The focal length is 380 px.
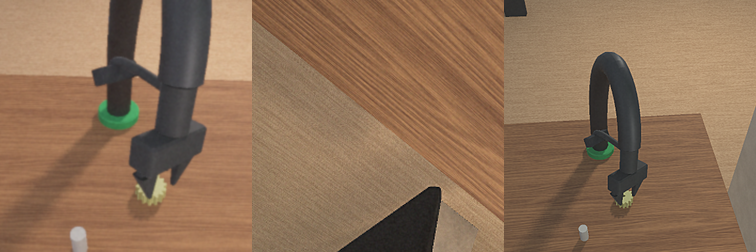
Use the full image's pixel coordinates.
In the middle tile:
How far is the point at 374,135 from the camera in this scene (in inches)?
57.68

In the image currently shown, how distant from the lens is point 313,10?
289 millimetres

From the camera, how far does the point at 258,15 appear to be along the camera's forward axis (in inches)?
12.45

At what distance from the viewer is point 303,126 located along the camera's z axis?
1615 millimetres
